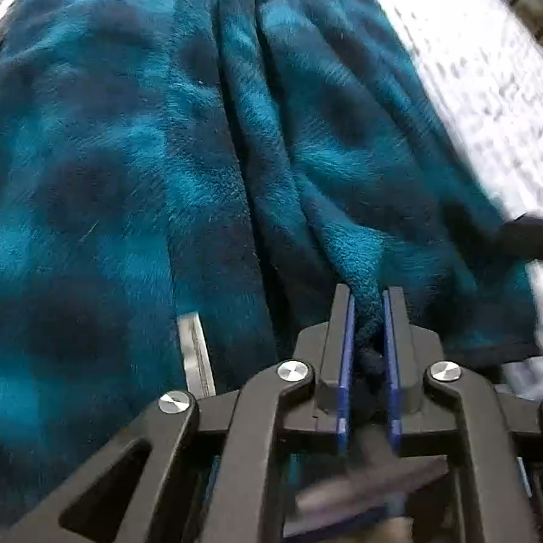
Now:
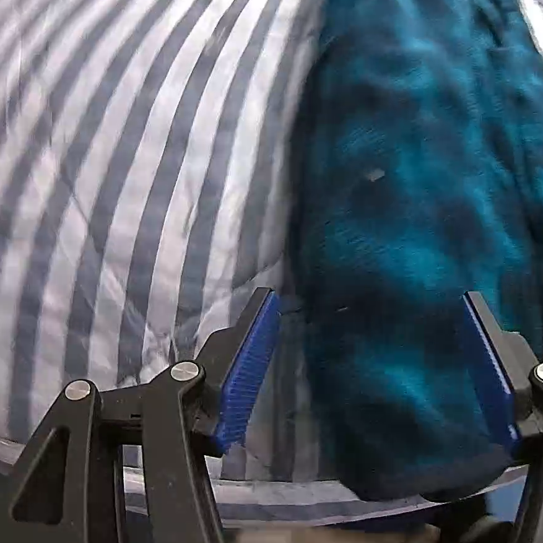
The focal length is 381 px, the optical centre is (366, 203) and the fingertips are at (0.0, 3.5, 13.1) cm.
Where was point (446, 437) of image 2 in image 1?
[35, 466]
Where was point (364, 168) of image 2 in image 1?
out of view
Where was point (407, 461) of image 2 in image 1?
out of view
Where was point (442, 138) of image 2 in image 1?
[78, 86]
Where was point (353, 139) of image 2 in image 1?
out of view
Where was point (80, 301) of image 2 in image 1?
out of view
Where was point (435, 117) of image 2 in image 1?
[71, 66]
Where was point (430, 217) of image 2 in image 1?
[35, 189]
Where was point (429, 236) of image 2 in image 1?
[28, 214]
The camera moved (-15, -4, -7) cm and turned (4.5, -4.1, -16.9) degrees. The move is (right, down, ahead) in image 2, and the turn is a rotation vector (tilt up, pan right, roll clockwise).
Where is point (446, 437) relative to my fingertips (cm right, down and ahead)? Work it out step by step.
In image 1: (35, 466)
Lens distortion: too large to triangulate
Depth ≈ 12.9 cm
Right of the camera ≈ 3.2 cm
Down from the camera ≈ 9.4 cm
From the fingertips = (right, down, depth) - fingertips = (3.2, 9.4, 12.9) - (0.0, 3.5, 13.1) = (3.2, 5.9, -0.2) cm
Between the fingers? no
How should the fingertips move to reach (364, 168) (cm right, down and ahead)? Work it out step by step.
In image 1: out of view, so can't triangulate
Depth ≈ 17.4 cm
Right of the camera = (x - centre x) * depth / focal length = (364 - 366) * 17.4 / 381 = -0.1 cm
Down from the camera = (y - centre y) * depth / focal length = (168 - 203) * 17.4 / 381 = -1.6 cm
From the fingertips = (right, down, depth) - fingertips = (-0.1, -1.6, 17.4) - (0.0, 3.5, 13.1) = (-0.1, -5.1, 4.3) cm
Between the fingers? no
